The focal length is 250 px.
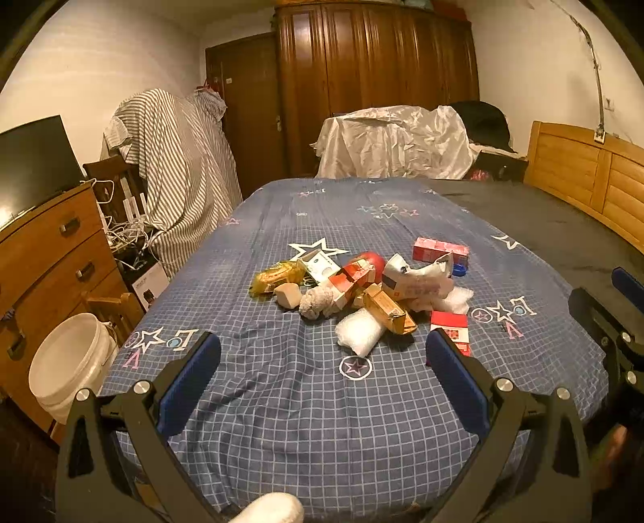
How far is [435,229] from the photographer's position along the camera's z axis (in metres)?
0.643

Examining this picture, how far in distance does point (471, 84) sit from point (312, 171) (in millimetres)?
1817

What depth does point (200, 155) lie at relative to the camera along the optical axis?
54.46 inches

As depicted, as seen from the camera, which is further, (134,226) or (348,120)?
(348,120)

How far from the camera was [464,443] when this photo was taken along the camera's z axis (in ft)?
0.537

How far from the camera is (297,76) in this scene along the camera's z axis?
1.580 meters

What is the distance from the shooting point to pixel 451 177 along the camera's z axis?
1.365m

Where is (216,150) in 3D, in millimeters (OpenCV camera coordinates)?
(-876, -953, 1687)

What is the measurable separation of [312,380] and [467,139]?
1757 mm

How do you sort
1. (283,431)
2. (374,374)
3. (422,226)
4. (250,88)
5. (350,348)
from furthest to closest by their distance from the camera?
(250,88) > (422,226) > (350,348) > (374,374) > (283,431)

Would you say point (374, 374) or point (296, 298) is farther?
point (296, 298)

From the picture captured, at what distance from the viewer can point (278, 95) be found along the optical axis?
6.632ft

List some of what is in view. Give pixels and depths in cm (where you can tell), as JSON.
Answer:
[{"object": "pink box", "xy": [441, 250]}, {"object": "blue checked sheet", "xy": [282, 402], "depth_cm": 23.1}, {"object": "wooden headboard", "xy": [584, 177]}, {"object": "yellow wrapper", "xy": [276, 276], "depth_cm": 40.9}, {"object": "gold box", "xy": [389, 314], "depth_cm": 29.0}, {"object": "wooden dresser", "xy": [52, 250]}]

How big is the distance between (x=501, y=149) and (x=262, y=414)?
189.5 centimetres

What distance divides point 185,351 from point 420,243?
48.4 cm

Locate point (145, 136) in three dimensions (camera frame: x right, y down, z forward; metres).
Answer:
(-1.028, -0.754, 0.975)

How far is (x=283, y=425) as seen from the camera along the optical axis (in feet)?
0.676

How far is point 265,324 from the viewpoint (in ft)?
1.130
